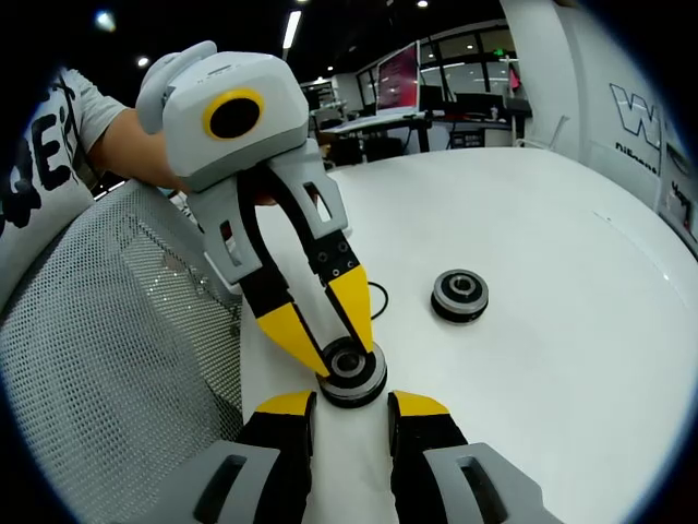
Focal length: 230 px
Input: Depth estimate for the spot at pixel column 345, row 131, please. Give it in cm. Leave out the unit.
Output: 50.1
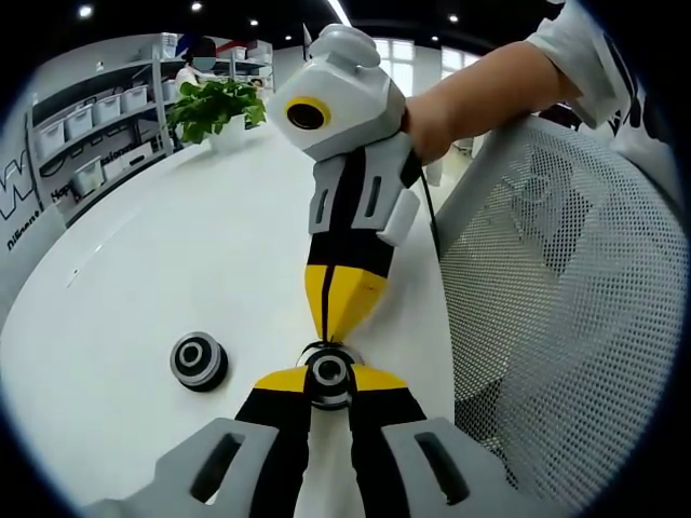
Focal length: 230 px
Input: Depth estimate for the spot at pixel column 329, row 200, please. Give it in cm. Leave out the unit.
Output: 15.0
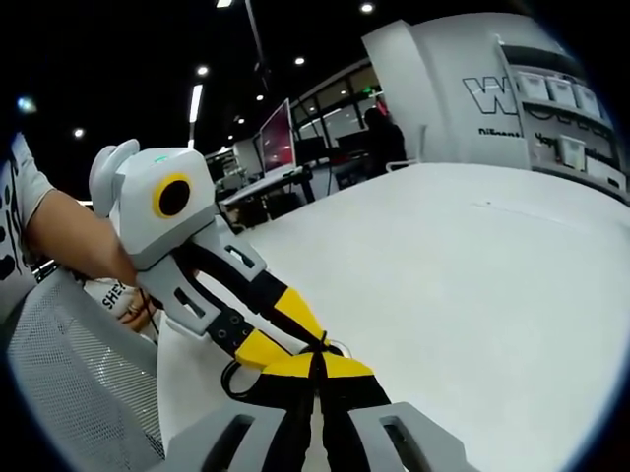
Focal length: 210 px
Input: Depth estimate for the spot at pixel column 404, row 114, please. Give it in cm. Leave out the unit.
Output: 186.3
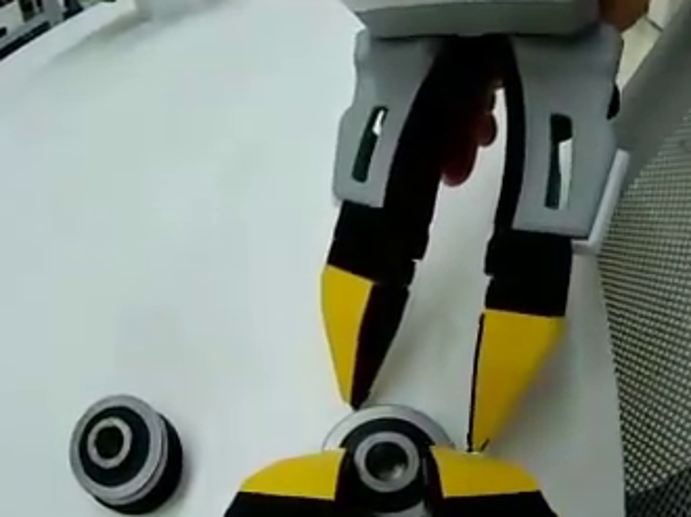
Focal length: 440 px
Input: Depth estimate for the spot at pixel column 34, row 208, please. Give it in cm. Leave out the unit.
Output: 27.1
